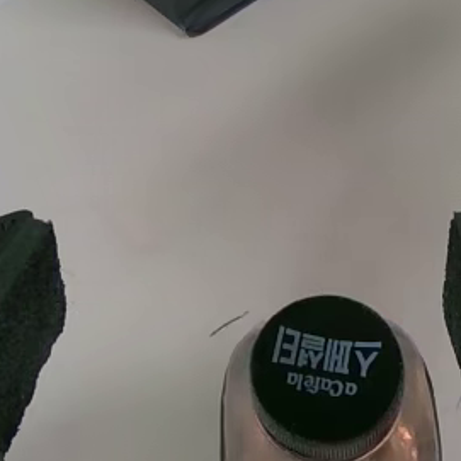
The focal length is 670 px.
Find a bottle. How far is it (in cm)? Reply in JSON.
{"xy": [329, 415], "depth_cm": 15.8}
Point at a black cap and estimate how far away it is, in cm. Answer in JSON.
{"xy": [325, 369], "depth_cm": 16.4}
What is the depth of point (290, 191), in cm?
39.6
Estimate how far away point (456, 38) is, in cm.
46.4
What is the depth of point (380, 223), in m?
0.381
